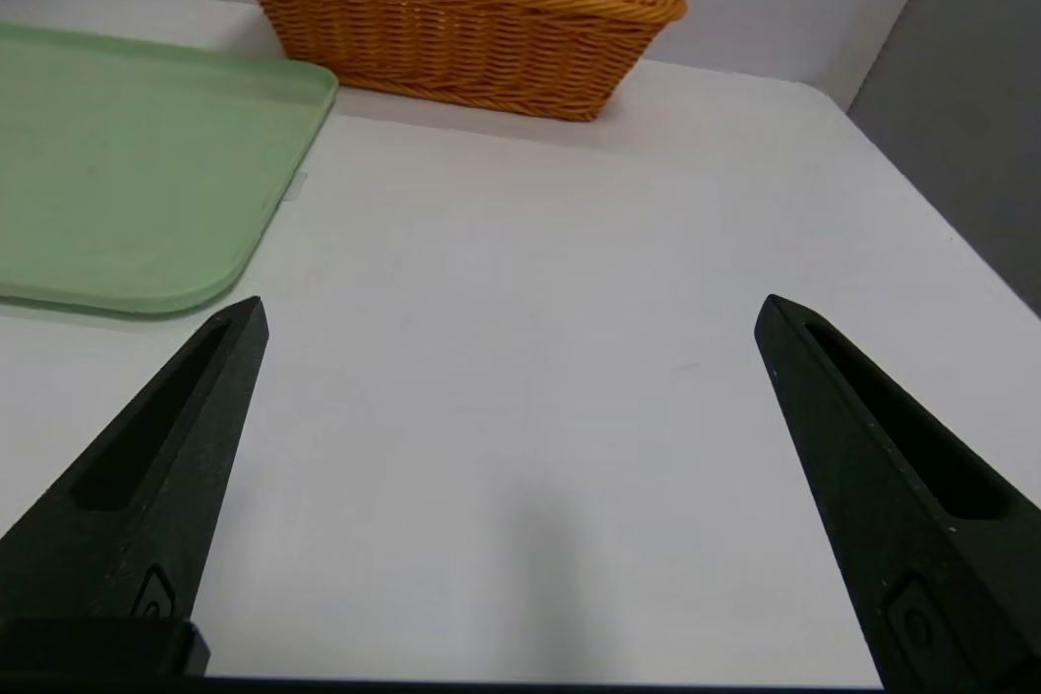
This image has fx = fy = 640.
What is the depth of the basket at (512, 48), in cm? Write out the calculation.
Physical span ≈ 24.0 cm
Edge pixels: (286, 53), (642, 53)
Apparent span = 642 − 286 = 356 px
Depth = focal length × physical span / apparent span = 640 × 24.0 / 356 = 43.1 cm
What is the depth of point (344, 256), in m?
0.306
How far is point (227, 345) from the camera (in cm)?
10.1
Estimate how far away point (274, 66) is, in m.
0.443
